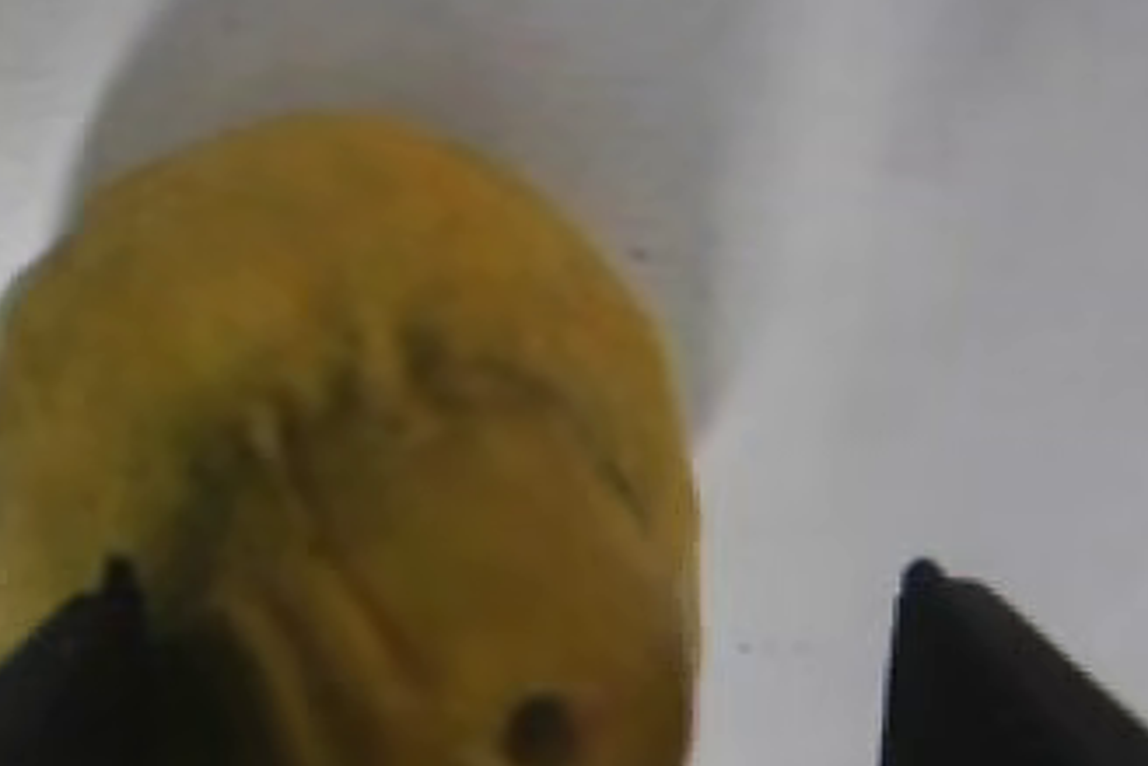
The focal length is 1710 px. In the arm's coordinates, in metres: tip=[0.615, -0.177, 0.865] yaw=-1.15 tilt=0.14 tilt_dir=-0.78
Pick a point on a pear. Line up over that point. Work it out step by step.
Pear: at (330, 547)
Going straight down, the gripper lands at: (523, 699)
Gap right in the image ~ -0.013 m
Gap up in the image ~ 0.013 m
Image right, in the arm's axes = (cos(yaw), sin(yaw)) = (cos(-1.15), sin(-1.15)) = (0.408, -0.913)
Image up, in the arm's axes = (-sin(yaw), cos(yaw)) = (0.913, 0.408)
Move = gap right * image right + gap up * image up = -0.013 * (0.408, -0.913) + 0.013 * (0.913, 0.408) = (0.007, 0.017) m
Target = tip + move = (0.615, -0.177) + (0.007, 0.017) = (0.622, -0.160) m
Length of the move = sqrt(0.007**2 + 0.017**2) = 0.018 m
Lined up before the move (within 0.02 m)? 0.018 < 0.02, so yes
